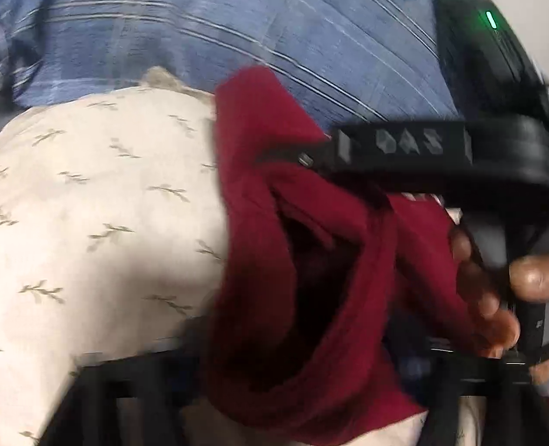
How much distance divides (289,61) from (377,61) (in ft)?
0.36

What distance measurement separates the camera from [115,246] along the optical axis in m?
0.12

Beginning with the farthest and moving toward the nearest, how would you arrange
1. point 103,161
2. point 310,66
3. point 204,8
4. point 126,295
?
point 310,66, point 204,8, point 103,161, point 126,295

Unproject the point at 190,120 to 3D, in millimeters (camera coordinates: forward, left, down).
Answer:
(203, 70, -83)

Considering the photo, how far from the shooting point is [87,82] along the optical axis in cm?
20.8

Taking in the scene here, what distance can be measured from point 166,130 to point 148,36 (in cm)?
11.9

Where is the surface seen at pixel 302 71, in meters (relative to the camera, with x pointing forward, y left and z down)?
(0.251, -0.026, -0.160)

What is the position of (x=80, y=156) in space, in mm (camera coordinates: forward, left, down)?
(138, 128, -42)

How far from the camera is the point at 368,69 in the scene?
26.4 cm

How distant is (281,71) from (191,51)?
94 mm

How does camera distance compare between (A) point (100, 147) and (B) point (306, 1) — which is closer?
(A) point (100, 147)

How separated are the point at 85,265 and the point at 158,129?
120mm

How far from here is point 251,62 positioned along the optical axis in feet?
0.77

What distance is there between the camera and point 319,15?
0.22 m

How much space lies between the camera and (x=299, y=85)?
0.850 ft

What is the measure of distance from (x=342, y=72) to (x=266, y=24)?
100 mm

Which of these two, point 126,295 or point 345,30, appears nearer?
point 126,295

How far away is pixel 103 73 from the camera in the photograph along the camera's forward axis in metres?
0.21

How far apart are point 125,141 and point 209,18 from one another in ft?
0.50

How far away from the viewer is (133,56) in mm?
203

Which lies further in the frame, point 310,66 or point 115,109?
point 310,66

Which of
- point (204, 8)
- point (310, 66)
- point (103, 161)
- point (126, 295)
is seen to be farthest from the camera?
point (310, 66)

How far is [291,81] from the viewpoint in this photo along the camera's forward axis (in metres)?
0.26
